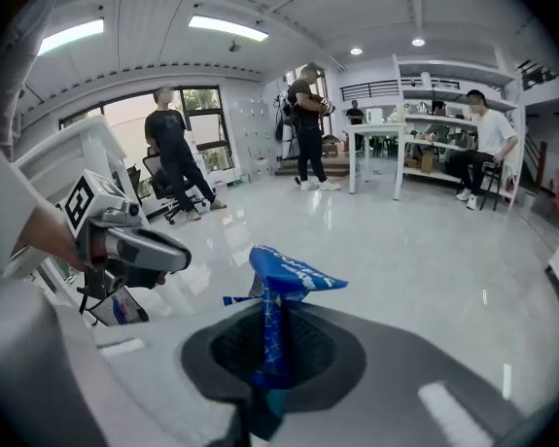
range to the spot at x=389, y=185 (m): 1.76
depth offset the spot at x=368, y=184 relative to the spot at x=284, y=212 (m): 0.51
camera-to-spot at x=203, y=139 distance (m): 3.01
